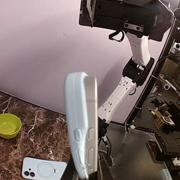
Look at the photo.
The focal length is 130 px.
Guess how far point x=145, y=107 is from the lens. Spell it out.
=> three hundred fifty centimetres
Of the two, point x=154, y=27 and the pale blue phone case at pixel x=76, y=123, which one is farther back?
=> point x=154, y=27
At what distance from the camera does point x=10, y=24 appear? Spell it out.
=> fifty-four centimetres
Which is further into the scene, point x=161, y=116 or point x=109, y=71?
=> point x=161, y=116
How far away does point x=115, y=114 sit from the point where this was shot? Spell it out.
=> seventy-seven centimetres
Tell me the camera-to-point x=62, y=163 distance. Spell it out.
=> thirty-eight centimetres
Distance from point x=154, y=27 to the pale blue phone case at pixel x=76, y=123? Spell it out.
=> nineteen centimetres
